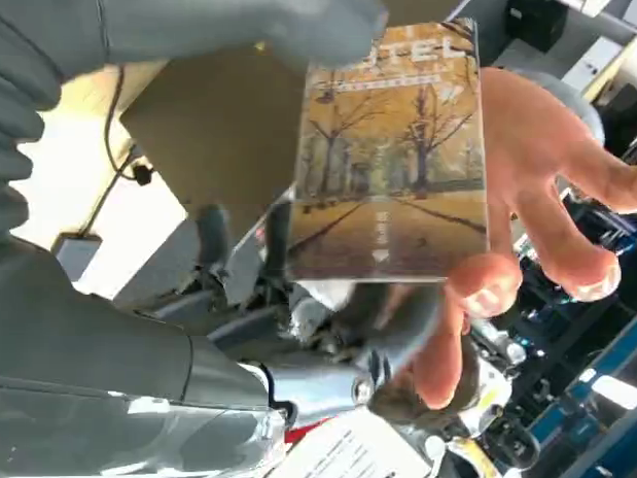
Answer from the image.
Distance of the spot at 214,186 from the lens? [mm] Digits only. 356
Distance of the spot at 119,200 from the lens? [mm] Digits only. 552
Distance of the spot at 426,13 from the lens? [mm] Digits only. 319
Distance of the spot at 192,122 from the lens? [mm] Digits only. 403
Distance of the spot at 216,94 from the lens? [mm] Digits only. 402
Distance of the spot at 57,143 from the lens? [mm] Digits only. 454
